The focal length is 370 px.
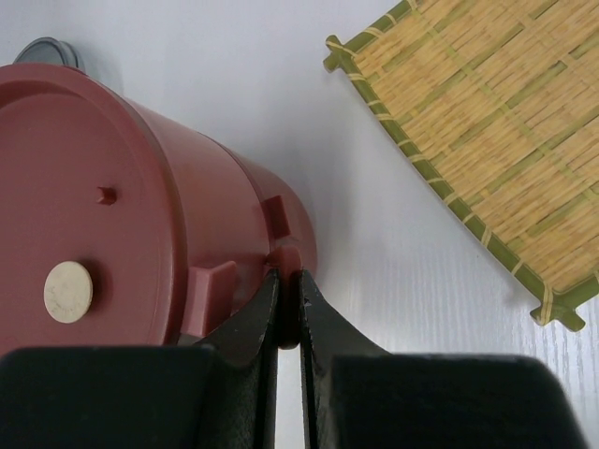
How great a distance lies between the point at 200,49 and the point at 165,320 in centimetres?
27.6

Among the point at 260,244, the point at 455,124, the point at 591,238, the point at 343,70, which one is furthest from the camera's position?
the point at 343,70

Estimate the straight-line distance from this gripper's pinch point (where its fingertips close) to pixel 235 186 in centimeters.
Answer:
4.3

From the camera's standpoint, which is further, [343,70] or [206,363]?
[343,70]

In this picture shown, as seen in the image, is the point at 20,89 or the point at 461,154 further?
the point at 461,154

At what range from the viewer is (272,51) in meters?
0.288

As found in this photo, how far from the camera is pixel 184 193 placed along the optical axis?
0.115m

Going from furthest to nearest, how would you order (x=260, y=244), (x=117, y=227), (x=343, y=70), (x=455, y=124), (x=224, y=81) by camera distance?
(x=224, y=81) → (x=343, y=70) → (x=455, y=124) → (x=260, y=244) → (x=117, y=227)

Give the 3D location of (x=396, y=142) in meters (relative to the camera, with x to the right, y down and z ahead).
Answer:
(0.063, -0.055, 0.238)

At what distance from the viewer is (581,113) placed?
0.210m

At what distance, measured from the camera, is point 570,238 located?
0.664 feet

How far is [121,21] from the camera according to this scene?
13.63 inches

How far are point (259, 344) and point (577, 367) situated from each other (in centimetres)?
21.5

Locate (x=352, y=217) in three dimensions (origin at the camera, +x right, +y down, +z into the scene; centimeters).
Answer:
(3.7, -0.7, 25.7)

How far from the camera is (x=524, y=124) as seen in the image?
219 mm

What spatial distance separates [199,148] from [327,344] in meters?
0.094

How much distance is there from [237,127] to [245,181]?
146 mm

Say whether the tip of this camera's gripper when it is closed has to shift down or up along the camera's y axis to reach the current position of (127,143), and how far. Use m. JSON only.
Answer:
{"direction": "up", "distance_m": 0.046}

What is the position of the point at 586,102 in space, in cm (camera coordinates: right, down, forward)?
(16.6, -7.2, 20.9)

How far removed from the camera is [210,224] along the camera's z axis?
0.404ft

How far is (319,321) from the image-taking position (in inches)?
3.80

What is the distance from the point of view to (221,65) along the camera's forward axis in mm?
303

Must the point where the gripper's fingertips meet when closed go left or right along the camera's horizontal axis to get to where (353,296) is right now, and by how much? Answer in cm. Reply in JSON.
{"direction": "right", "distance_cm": 4.1}

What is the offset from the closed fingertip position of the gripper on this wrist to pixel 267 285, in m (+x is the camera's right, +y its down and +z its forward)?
(-0.008, 0.000, -0.021)

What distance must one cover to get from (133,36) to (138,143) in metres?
0.295

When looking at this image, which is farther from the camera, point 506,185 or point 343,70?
point 343,70

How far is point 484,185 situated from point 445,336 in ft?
0.318
